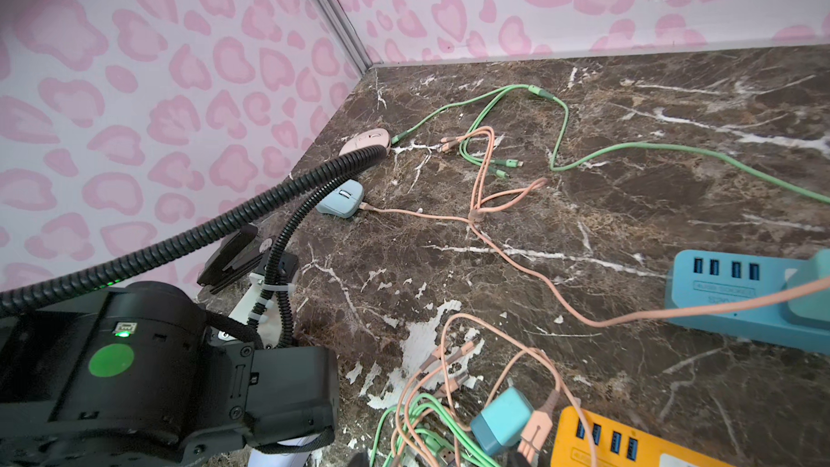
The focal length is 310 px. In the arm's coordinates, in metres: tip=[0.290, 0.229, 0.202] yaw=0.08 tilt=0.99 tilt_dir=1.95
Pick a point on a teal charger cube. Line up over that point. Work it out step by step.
Teal charger cube: at (497, 425)
Where the gripper would land: (536, 429)
Gap right in the image ≈ -0.022 m
Gap up in the image ≈ 0.003 m
Image right, in the arm's axes = (cos(yaw), sin(yaw)) = (cos(0.08), sin(0.08)) = (0.997, 0.080)
Image up, in the arm's axes = (-sin(yaw), cos(yaw)) = (-0.080, 0.997)
Move = gap right * image right + gap up * image up = -0.022 * (0.997, 0.080) + 0.003 * (-0.080, 0.997) = (-0.022, 0.001) m
Goal = tip + move = (0.290, 0.229) + (-0.022, 0.001) = (0.268, 0.230) m
Length of the move = sqrt((-0.022)^2 + 0.001^2) = 0.022 m
Lined up before the move (within 0.02 m)? 0.022 >= 0.02, so no
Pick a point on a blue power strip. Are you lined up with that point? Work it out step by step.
Blue power strip: at (711, 278)
Where the gripper would land: (536, 429)
Gap right in the image ≈ 0.142 m
Gap up in the image ≈ 0.096 m
Image right, in the arm's axes = (cos(yaw), sin(yaw)) = (cos(0.08), sin(0.08)) = (0.997, 0.080)
Image up, in the arm's axes = (-sin(yaw), cos(yaw)) = (-0.080, 0.997)
Move = gap right * image right + gap up * image up = 0.142 * (0.997, 0.080) + 0.096 * (-0.080, 0.997) = (0.134, 0.107) m
Goal = tip + move = (0.290, 0.229) + (0.134, 0.107) = (0.424, 0.336) m
Length of the move = sqrt(0.134^2 + 0.107^2) = 0.171 m
Lined up (within 0.02 m)? 0.171 >= 0.02, so no
